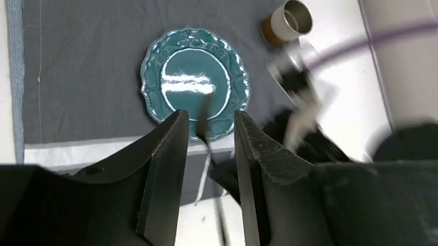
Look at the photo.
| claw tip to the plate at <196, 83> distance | 37 centimeters |
